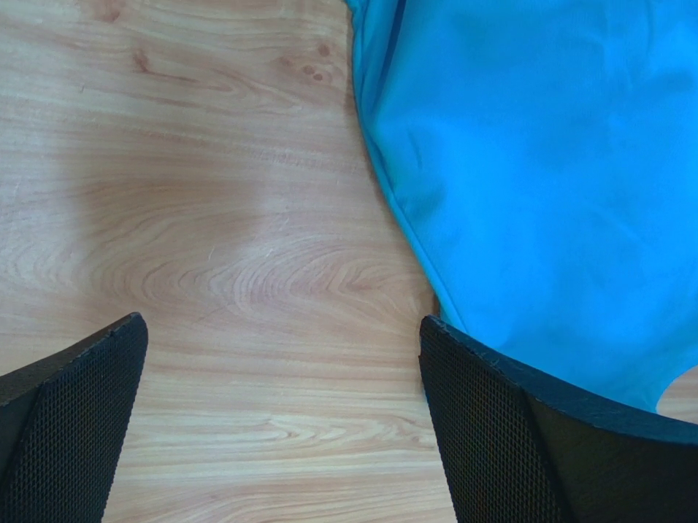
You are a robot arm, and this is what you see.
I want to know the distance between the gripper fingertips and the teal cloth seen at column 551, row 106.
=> 19.0 cm
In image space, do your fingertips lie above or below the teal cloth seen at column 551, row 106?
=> below
